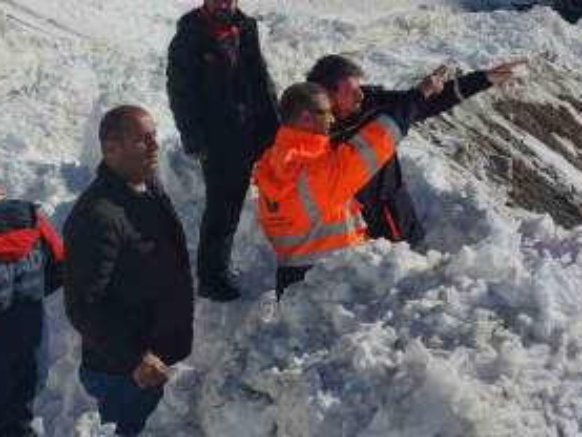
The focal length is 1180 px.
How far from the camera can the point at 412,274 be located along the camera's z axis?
5.02 metres

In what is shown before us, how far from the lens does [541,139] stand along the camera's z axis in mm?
16618

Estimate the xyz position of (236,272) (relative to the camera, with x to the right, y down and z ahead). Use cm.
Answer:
(-34, 33, 746)

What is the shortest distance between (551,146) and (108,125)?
492 inches

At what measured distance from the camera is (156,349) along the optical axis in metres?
5.31

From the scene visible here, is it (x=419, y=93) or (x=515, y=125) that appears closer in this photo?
(x=419, y=93)

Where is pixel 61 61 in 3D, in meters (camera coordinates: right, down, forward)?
(-3.21, -2.21, 16.81)

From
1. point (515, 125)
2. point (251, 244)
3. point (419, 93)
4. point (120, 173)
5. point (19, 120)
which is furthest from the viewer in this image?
point (515, 125)

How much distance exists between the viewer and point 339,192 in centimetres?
553

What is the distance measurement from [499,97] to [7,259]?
486 inches

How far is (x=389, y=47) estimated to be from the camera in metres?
18.3

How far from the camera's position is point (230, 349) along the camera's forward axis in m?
4.94

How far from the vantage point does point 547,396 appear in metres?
4.34

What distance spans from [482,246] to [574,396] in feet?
3.05

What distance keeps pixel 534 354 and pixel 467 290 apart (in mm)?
436

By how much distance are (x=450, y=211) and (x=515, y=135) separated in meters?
8.61

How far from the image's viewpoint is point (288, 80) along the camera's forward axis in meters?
15.3

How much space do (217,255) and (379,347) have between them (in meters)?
2.65

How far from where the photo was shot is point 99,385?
5.45 m

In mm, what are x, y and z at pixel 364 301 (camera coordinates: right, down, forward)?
(307, 343, 4932)

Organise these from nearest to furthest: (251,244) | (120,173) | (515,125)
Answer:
(120,173) → (251,244) → (515,125)

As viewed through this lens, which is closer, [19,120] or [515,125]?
[19,120]

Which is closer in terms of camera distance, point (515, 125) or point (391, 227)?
point (391, 227)
